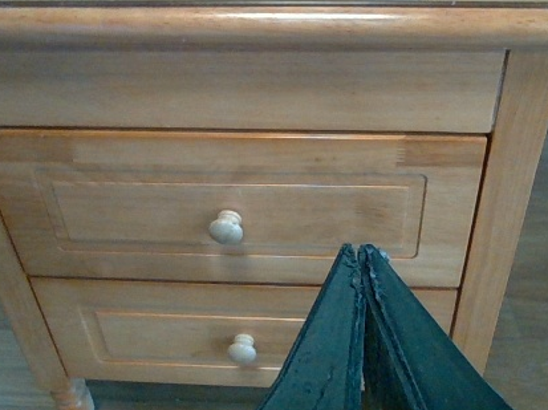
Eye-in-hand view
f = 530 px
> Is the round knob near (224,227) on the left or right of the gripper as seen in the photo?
Left.
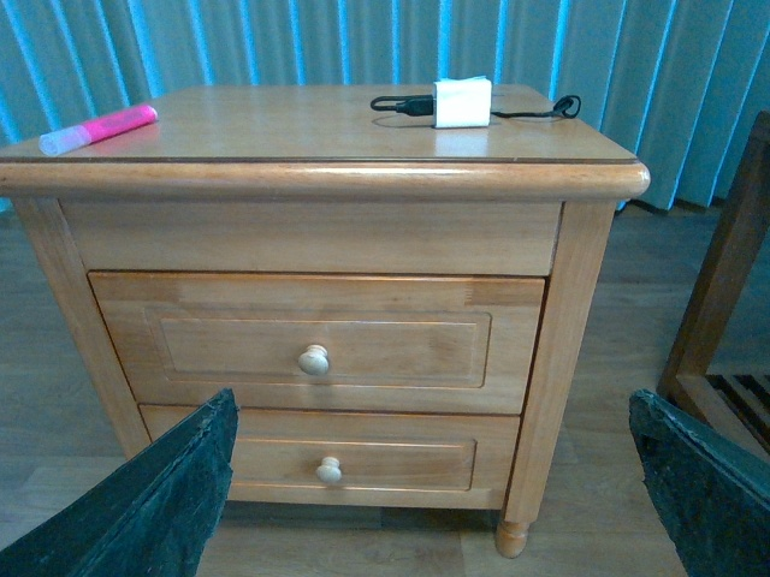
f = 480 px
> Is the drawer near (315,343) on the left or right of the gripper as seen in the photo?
Left.
